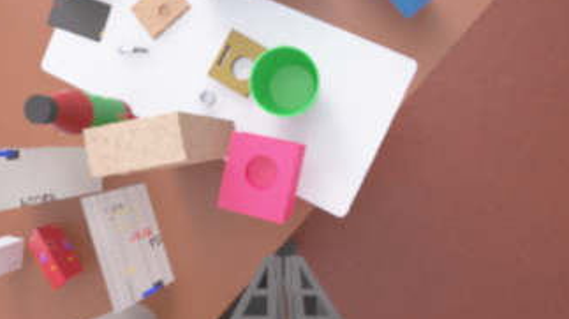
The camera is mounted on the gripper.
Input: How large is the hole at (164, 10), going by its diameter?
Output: 0.017 m
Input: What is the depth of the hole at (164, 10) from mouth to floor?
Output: 0.006 m
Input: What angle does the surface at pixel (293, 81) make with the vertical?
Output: 90°
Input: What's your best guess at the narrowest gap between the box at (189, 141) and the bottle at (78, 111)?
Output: 0.051 m
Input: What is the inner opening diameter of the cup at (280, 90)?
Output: 0.073 m
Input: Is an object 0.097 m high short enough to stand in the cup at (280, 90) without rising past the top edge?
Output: no
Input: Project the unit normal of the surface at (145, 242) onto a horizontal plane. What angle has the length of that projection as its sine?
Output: 75°
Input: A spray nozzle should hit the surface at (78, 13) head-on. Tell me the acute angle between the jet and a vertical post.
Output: 0°
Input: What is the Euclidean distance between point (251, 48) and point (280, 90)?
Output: 0.063 m
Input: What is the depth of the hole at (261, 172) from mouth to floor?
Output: 0.013 m
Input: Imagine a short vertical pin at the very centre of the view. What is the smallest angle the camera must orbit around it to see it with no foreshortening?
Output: 80°
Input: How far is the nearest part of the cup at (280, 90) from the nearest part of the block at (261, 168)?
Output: 0.025 m
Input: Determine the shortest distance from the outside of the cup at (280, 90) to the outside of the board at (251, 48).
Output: 0.012 m
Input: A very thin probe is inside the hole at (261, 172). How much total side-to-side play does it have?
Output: 0.037 m
